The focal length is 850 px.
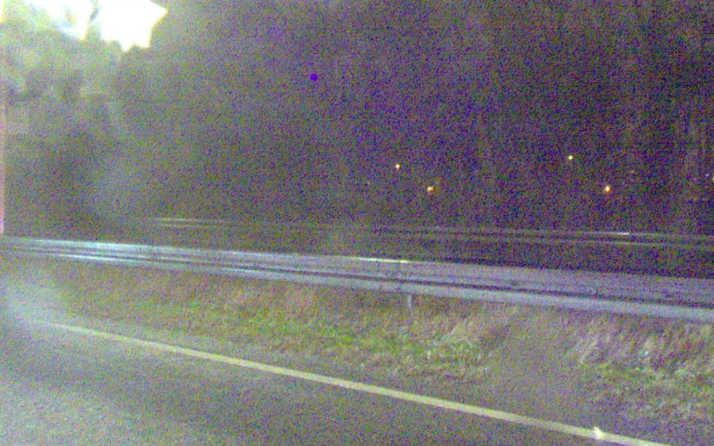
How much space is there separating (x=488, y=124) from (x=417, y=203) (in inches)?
124

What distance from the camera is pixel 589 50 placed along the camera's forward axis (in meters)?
41.1

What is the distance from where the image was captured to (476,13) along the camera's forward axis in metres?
23.2

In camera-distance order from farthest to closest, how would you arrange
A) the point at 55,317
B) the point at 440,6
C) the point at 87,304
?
the point at 440,6 > the point at 87,304 > the point at 55,317

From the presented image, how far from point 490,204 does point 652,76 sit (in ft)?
64.5

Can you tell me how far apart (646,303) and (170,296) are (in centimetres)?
578

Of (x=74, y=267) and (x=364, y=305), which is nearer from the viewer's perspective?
(x=364, y=305)

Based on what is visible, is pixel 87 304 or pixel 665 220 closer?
pixel 87 304

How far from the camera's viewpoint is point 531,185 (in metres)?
25.5

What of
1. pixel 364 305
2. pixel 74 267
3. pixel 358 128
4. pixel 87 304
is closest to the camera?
pixel 364 305

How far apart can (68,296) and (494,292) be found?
6448 mm

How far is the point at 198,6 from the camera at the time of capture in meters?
39.8

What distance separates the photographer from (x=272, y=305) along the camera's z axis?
890 centimetres

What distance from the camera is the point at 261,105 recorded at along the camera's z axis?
179 ft

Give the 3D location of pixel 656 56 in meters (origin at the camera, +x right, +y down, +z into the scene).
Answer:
(14.61, -7.90, 40.47)

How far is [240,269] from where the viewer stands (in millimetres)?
9407

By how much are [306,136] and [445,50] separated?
4612 cm

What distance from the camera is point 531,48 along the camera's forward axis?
82.7 ft

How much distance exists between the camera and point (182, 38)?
40.3 meters

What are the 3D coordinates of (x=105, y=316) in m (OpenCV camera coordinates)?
(-2.76, 0.99, 9.54)

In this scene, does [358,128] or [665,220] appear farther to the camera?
[358,128]

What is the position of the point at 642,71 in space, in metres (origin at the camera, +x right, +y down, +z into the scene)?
(16.04, -8.29, 46.78)

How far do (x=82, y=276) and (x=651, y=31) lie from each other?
35517mm
